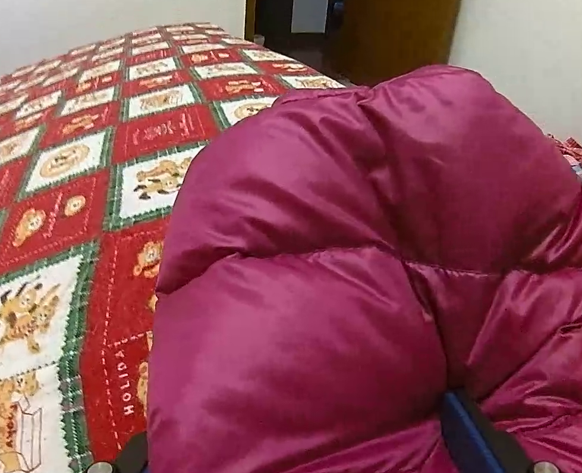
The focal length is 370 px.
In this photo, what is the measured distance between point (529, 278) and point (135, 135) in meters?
0.339

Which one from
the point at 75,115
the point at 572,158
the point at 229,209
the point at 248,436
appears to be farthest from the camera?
the point at 572,158

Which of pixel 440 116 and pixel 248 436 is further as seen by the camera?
pixel 440 116

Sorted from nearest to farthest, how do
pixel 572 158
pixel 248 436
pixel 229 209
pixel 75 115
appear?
pixel 248 436 → pixel 229 209 → pixel 75 115 → pixel 572 158

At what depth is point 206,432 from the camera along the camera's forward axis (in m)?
0.062

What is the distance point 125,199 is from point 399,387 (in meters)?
0.227

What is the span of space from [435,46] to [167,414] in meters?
2.350

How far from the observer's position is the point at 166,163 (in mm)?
280

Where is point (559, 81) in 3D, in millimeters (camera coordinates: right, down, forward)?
(1190, -784, 1266)

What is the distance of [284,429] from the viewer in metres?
0.066

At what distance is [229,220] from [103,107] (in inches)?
16.12

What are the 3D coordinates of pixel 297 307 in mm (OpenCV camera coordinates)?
(1, 15, 76)

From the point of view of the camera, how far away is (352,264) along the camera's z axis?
87 mm

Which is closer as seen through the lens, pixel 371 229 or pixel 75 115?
pixel 371 229

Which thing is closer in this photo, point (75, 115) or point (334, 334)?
point (334, 334)

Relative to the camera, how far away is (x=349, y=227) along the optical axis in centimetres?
9.1

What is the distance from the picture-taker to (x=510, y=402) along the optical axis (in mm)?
86

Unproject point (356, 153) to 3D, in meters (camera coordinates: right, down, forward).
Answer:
(0.017, -0.022, 0.095)

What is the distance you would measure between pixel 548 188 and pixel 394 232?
5.4 cm

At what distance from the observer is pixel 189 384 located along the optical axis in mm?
68

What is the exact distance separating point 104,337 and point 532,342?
177 mm

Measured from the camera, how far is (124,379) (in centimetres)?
14.2

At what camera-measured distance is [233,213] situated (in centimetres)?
8.7
